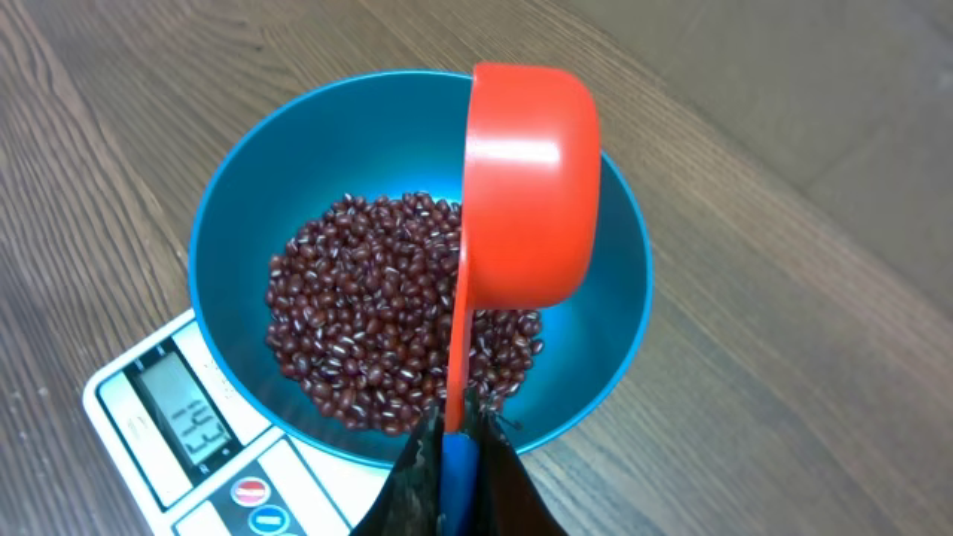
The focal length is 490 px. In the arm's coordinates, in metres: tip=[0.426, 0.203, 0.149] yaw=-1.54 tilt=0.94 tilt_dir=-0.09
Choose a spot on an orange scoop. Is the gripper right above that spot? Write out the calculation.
Orange scoop: pixel (530, 166)
Spot straight below the gripper: (420, 493)
Gap right in the image ≈ 0.008 m
Gap up in the image ≈ 0.051 m
Image right, in the arm's axes = (cos(yaw), sin(yaw)) = (cos(-1.54), sin(-1.54)) = (0.031, -1.000)
Image up, in the arm's axes = (-sin(yaw), cos(yaw)) = (1.000, 0.031)
Move = gap right * image right + gap up * image up = 0.008 * (0.031, -1.000) + 0.051 * (1.000, 0.031) = (0.051, -0.006) m
Target = tip + move = (0.426, 0.203) + (0.051, -0.006) = (0.477, 0.197) m
Distance to move = sqrt(0.051^2 + (-0.006)^2) = 0.051 m
Lined up (within 0.02 m)? 0.051 >= 0.02, so no
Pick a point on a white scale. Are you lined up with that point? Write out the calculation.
White scale: pixel (224, 477)
Spot straight below the gripper: (420, 493)
Gap right in the image ≈ -0.086 m
Gap up in the image ≈ 0.004 m
Image right, in the arm's axes = (cos(yaw), sin(yaw)) = (cos(-1.54), sin(-1.54)) = (0.031, -1.000)
Image up, in the arm's axes = (-sin(yaw), cos(yaw)) = (1.000, 0.031)
Move = gap right * image right + gap up * image up = -0.086 * (0.031, -1.000) + 0.004 * (1.000, 0.031) = (0.001, 0.086) m
Target = tip + move = (0.426, 0.203) + (0.001, 0.086) = (0.427, 0.289) m
Distance to move = sqrt(0.001^2 + 0.086^2) = 0.086 m
Lined up (within 0.02 m)? 0.086 >= 0.02, so no
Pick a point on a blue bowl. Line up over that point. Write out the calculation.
Blue bowl: pixel (362, 139)
Spot straight below the gripper: (420, 493)
Gap right in the image ≈ -0.041 m
Gap up in the image ≈ 0.148 m
Image right, in the arm's axes = (cos(yaw), sin(yaw)) = (cos(-1.54), sin(-1.54)) = (0.031, -1.000)
Image up, in the arm's axes = (-sin(yaw), cos(yaw)) = (1.000, 0.031)
Move = gap right * image right + gap up * image up = -0.041 * (0.031, -1.000) + 0.148 * (1.000, 0.031) = (0.147, 0.046) m
Target = tip + move = (0.426, 0.203) + (0.147, 0.046) = (0.573, 0.249) m
Distance to move = sqrt(0.147^2 + 0.046^2) = 0.154 m
Lined up before the move (within 0.02 m)? 0.154 >= 0.02, so no
